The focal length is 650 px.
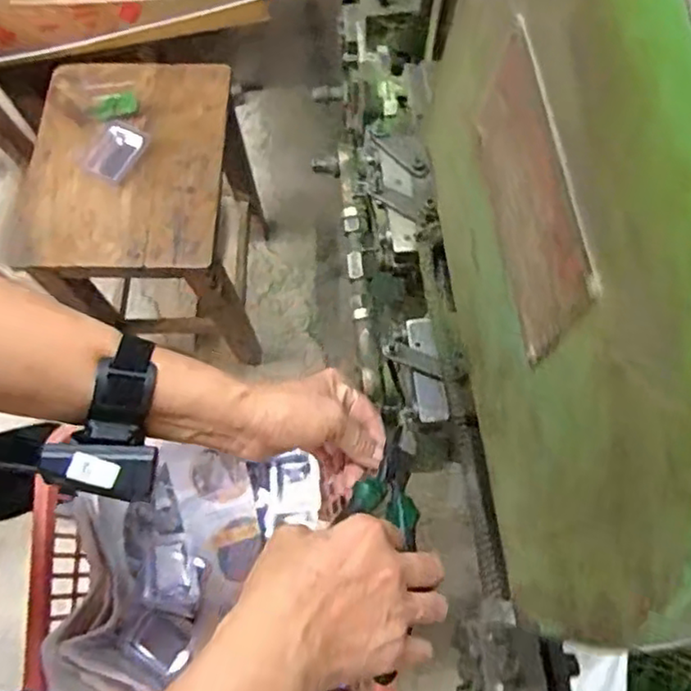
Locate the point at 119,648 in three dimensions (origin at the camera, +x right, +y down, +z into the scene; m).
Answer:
(-0.274, 0.361, 0.855)

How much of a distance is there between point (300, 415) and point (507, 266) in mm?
198

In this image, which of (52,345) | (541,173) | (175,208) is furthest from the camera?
(175,208)

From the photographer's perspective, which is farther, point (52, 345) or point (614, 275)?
point (52, 345)

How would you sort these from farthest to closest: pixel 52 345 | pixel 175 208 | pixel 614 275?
pixel 175 208 → pixel 52 345 → pixel 614 275

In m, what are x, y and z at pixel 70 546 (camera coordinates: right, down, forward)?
(-0.331, 0.234, 0.835)

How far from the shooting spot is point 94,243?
854mm

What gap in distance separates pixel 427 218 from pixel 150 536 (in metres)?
0.60

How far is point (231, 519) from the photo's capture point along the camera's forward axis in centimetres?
89.1

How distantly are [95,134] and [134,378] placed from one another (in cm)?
57.2

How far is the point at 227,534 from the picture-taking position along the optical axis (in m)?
0.89

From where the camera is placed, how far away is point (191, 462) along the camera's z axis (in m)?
0.87

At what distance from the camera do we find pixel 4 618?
118.1cm

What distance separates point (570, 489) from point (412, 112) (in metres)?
0.42

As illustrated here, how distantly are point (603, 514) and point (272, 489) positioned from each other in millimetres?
743

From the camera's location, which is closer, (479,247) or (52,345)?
(479,247)

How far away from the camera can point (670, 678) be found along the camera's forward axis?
780 millimetres

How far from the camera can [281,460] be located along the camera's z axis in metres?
0.95

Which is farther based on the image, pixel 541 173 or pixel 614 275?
pixel 541 173

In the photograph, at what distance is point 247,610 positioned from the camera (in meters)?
0.34

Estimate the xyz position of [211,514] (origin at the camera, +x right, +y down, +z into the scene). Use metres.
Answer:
(-0.173, 0.211, 0.889)

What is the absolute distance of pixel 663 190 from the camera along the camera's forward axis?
17.4 centimetres

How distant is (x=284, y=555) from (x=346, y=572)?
0.114ft
